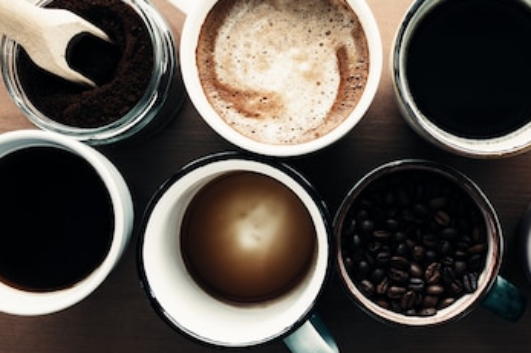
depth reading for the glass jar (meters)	0.41
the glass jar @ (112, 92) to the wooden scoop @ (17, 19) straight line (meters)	0.06
